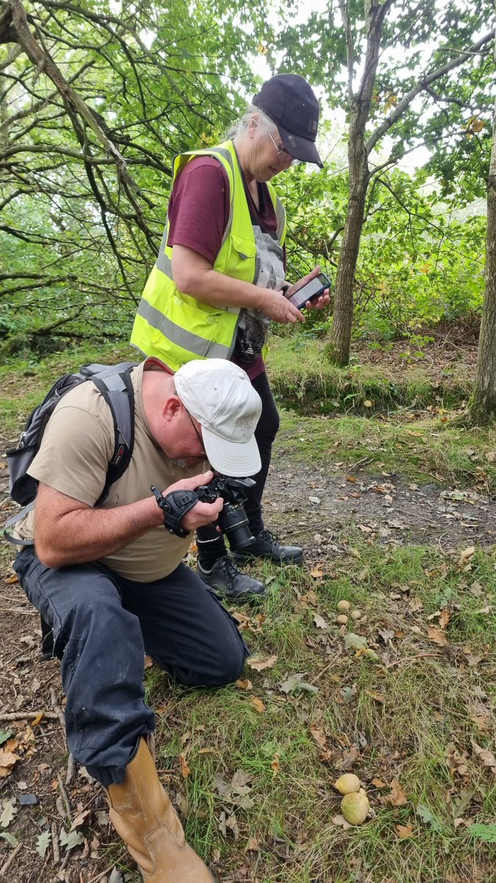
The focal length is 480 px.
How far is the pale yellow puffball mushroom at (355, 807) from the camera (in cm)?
176.7
